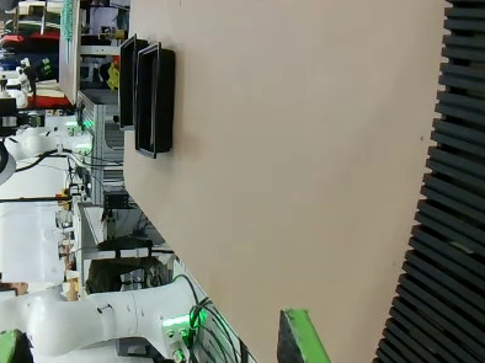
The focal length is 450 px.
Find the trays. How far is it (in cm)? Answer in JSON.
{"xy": [155, 100], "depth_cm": 71.3}
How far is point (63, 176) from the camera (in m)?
3.128
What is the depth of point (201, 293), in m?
1.013
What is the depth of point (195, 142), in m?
0.632
